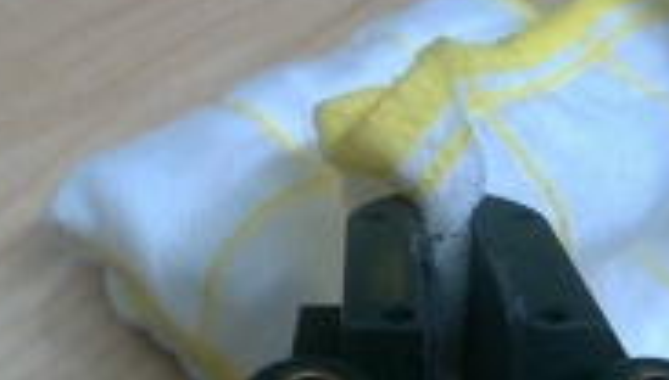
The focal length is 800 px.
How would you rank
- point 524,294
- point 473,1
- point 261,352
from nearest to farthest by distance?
1. point 524,294
2. point 261,352
3. point 473,1

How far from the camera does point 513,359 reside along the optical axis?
0.074 m

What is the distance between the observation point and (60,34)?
0.647 feet

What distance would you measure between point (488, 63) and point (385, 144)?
45mm

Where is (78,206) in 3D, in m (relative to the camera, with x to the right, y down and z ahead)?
(-0.044, 0.003, 0.137)

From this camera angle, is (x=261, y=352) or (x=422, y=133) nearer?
(x=422, y=133)

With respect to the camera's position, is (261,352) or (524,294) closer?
(524,294)

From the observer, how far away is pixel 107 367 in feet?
0.469

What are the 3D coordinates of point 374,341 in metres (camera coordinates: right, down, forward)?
(0.004, 0.015, 0.075)

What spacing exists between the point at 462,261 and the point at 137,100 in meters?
0.114

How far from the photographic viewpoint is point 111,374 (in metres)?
0.142

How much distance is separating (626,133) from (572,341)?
0.245 feet

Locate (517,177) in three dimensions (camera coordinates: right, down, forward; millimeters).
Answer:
(28, -2, 121)

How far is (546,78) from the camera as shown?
0.463 feet

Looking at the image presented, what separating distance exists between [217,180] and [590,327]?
7.7cm

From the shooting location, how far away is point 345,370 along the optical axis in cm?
7.3

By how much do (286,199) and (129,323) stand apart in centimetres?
4.1

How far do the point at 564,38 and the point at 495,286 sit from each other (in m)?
0.083

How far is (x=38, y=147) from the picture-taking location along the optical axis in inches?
6.79

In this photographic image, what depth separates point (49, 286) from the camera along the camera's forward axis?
15.1 centimetres

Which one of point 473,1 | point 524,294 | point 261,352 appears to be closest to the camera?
point 524,294

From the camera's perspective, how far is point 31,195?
0.164m
